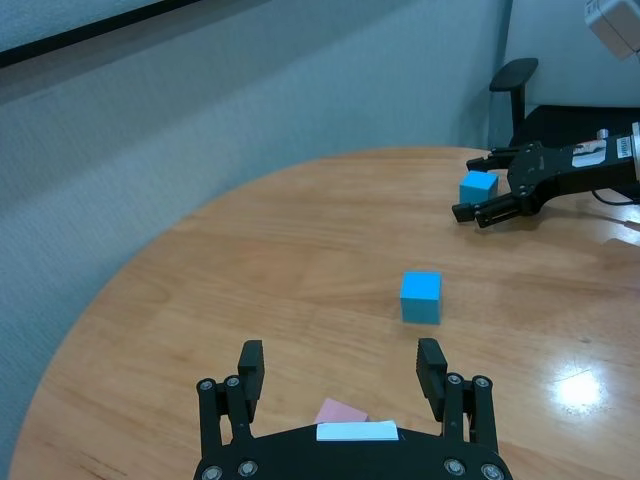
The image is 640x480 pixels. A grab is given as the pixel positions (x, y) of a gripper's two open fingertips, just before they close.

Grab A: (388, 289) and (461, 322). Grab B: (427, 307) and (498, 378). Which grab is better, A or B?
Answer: A

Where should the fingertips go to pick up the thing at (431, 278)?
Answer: [[391, 301], [454, 306]]

